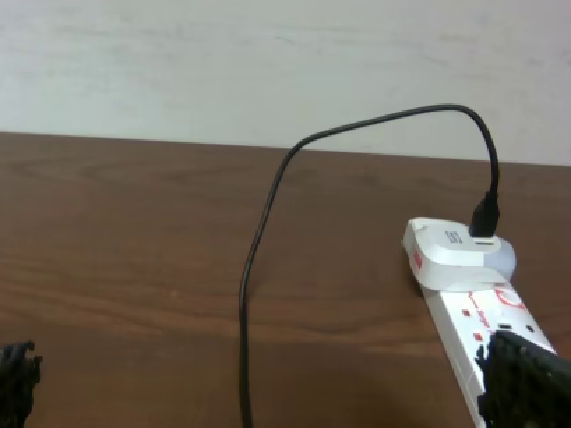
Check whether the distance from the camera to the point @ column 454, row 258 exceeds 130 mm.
Yes

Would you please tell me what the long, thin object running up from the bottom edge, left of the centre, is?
It is a black cable.

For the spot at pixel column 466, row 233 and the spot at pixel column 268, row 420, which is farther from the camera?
The spot at pixel column 466, row 233

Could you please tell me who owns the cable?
I'm afraid the photo can't show who owns it.

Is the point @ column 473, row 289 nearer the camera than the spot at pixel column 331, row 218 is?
Yes

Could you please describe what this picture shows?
A black cable is plugged into a white device on a brown wooden surface, with a pale wall behind it and dark gripper parts at the lower edges.

